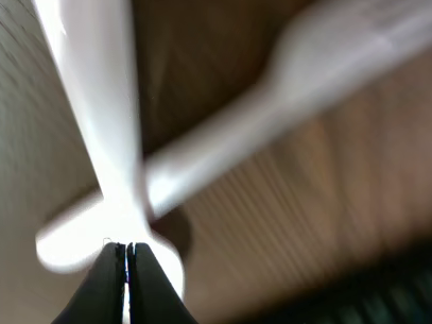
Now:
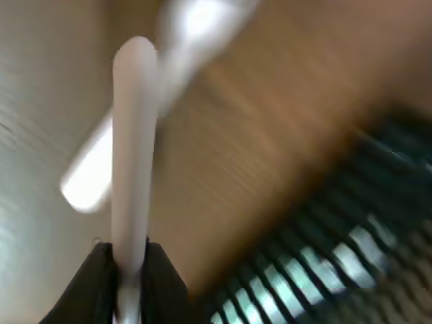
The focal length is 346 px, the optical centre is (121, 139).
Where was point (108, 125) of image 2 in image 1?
[140, 183]
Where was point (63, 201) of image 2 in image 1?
[35, 255]
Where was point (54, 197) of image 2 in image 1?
[24, 248]
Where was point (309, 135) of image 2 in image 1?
[383, 245]
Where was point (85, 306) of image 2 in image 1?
on the gripper
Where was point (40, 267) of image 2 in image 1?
out of view
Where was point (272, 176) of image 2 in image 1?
[312, 276]
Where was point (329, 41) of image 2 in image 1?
out of view
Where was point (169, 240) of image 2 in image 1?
hidden
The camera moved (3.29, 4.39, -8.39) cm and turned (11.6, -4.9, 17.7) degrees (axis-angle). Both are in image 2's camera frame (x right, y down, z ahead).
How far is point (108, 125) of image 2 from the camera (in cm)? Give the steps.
Match in image 1: (140, 183)
Lens distortion: small
With the camera's turn undone = (140, 183) rotated by (-11.6, 4.9, -17.7) degrees = (195, 244)
Disparity in y = 244 - 125 = 119 px
Pixels from centre = 244 - 139 = 105 px
Depth = (focal length * move down - pixels from centre * move ahead) / disparity = (346 * 4.39 - 105 * (-8.39)) / 119 = (1518.94 - (-880.95)) / 119 = 2399.89 / 119 = 20.2 cm
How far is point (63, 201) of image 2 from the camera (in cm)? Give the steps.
Match in image 1: (35, 255)
Lens distortion: small
With the camera's turn undone = (35, 255) rotated by (-11.6, 4.9, -17.7) degrees = (112, 355)
Disparity in y = 355 - 201 = 154 px
Pixels from centre = 355 - 139 = 216 px
Depth = (focal length * move down - pixels from centre * move ahead) / disparity = (346 * 4.39 - 216 * (-8.39)) / 154 = (1518.94 - (-1812.24)) / 154 = 3331.18 / 154 = 21.6 cm
